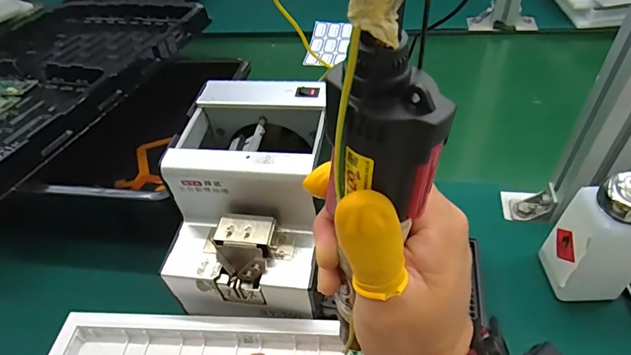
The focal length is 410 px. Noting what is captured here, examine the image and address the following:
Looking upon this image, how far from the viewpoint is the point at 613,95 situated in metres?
0.32

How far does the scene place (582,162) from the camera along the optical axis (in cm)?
36.1

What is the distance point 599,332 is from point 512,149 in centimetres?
54.1

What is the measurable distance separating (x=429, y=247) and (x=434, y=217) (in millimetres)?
15

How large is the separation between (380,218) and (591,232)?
248mm

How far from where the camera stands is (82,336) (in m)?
0.35

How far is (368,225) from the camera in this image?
0.478ft

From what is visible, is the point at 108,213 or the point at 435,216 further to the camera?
the point at 108,213

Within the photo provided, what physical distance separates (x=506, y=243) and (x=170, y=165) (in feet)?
1.08

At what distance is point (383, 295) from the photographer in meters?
0.16

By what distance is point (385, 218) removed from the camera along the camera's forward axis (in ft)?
0.48

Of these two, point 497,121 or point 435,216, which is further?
point 497,121

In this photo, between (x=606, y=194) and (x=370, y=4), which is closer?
(x=370, y=4)

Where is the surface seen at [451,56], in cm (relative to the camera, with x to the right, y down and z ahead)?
(25.4, -22.6, 76.6)

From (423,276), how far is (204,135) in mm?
263

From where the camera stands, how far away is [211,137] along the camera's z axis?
1.296 ft

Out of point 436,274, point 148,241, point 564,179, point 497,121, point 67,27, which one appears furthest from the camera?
point 497,121

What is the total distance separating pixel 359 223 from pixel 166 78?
1.698 ft

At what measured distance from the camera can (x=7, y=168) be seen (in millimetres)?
387

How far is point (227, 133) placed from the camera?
0.40 metres

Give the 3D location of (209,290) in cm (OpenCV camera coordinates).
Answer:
(-8.7, 9.3, 33.6)

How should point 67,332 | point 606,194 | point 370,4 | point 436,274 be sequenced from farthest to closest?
point 67,332 → point 606,194 → point 436,274 → point 370,4

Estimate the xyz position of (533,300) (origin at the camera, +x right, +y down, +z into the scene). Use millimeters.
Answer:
(198, 112, 372)
